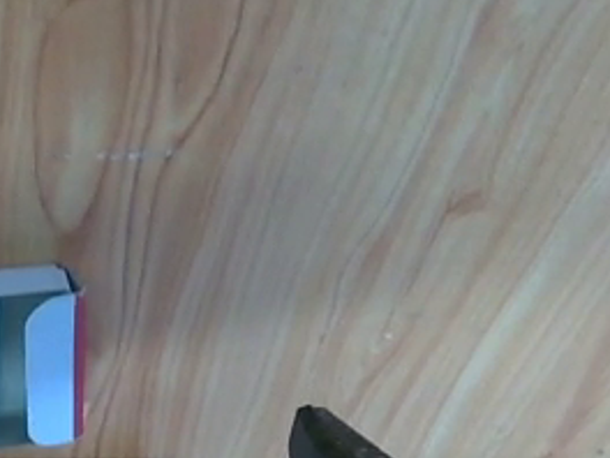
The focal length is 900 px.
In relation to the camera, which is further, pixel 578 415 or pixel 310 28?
pixel 578 415

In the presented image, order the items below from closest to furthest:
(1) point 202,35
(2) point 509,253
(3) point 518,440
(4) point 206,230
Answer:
(1) point 202,35 < (4) point 206,230 < (2) point 509,253 < (3) point 518,440

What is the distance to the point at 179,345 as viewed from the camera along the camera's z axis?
185 mm

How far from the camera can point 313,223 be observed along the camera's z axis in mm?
180

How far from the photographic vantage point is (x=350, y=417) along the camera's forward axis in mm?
217

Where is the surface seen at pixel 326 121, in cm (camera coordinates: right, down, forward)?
(0.3, -1.9, 16.7)

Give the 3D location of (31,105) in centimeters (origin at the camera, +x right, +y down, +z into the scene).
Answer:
(-4.5, -2.0, 14.4)

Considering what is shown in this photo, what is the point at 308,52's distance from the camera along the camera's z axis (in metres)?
0.158

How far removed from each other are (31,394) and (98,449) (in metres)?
0.034

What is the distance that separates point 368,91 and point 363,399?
8.0 cm

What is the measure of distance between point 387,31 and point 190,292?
0.061 meters

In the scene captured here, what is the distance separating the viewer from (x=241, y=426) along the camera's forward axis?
0.675ft

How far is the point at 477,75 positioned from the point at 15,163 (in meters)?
0.085

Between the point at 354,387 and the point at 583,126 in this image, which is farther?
the point at 354,387

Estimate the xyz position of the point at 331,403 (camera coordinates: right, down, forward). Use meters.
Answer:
(0.006, 0.041, 0.212)

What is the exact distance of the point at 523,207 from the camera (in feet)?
0.648

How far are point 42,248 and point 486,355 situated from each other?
4.41 inches

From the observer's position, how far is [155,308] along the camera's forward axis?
0.582 ft

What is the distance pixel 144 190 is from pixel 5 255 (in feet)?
0.092

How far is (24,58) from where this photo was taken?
0.457 ft

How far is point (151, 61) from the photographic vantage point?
0.485 ft

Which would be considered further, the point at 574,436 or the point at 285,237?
the point at 574,436

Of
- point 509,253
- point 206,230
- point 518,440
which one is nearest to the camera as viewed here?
point 206,230
